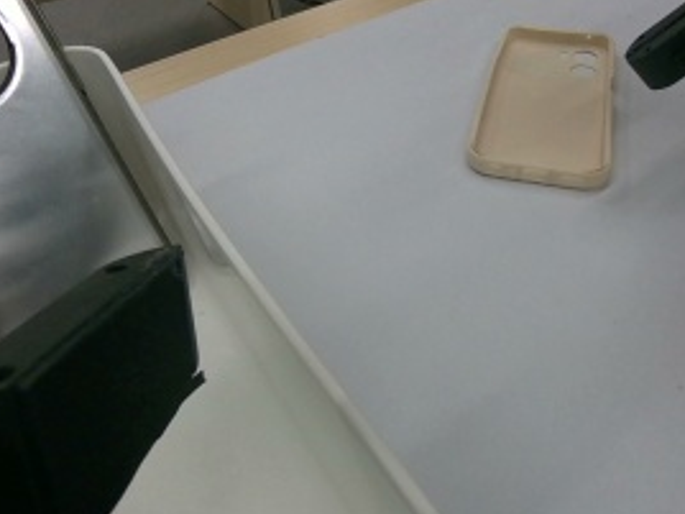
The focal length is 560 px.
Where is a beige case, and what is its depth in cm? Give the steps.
Pixel: (540, 129)
Endpoints: (485, 103), (610, 113)
Apparent span = √((610 − 485)² + (113 − 103)²) = 125 px
Real span ≈ 8.1 cm
Depth = focal length × real span / apparent span = 560 × 8.1 / 125 = 36.3 cm
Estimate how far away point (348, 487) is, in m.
0.195
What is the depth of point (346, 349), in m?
0.243
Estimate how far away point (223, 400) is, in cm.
22.5
